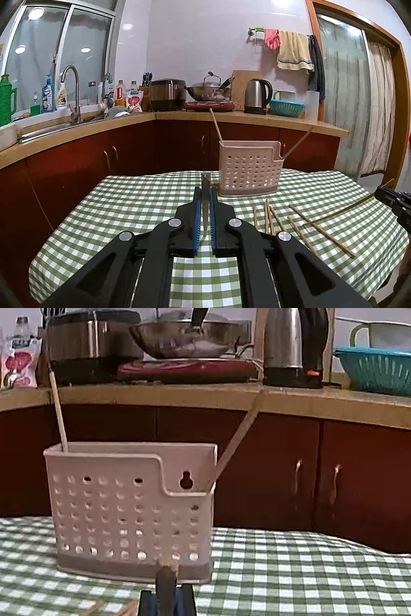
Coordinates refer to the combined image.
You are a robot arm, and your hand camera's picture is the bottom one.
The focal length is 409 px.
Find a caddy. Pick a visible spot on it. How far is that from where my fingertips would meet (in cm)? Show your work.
Where the fingertips would meet: at (167, 614), depth ≈ 12.9 cm
Caddy: at (131, 511), depth ≈ 42.9 cm
Ahead = object depth - fingertip depth = 42.9 - 12.9 = 30.0 cm
Right of the fingertips ≈ -3.5 cm
Down from the fingertips ≈ -2.6 cm
Straight-line distance = sqrt(ahead^2 + right^2 + down^2) = sqrt(30.0^2 + (-3.5)^2 + (-2.6)^2) = 30.3 cm
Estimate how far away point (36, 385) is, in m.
1.275
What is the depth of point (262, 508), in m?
0.790
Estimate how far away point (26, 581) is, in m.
0.455
